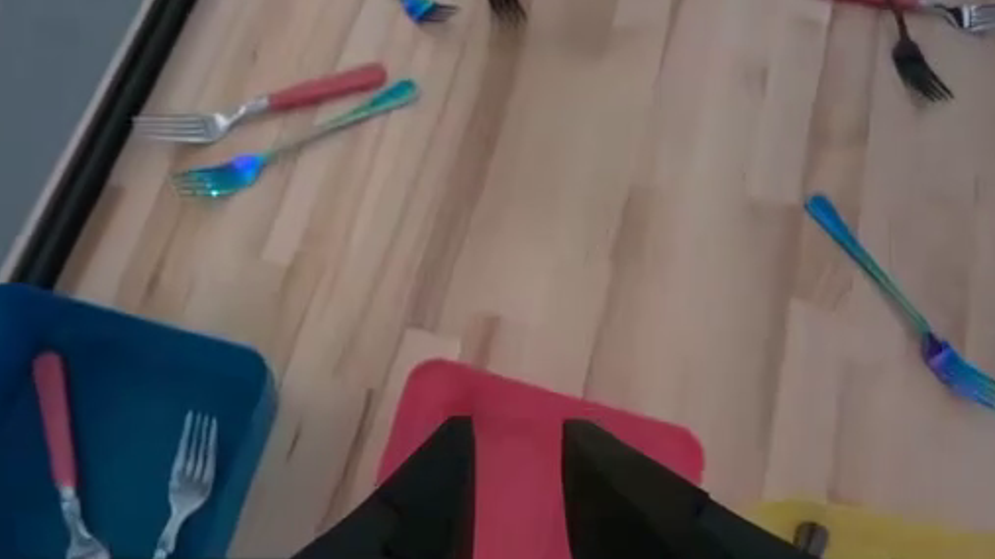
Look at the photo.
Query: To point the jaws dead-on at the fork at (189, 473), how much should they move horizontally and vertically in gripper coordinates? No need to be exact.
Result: 8 inches to the left, then 7 inches down
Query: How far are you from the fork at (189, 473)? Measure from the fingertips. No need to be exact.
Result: 15 inches
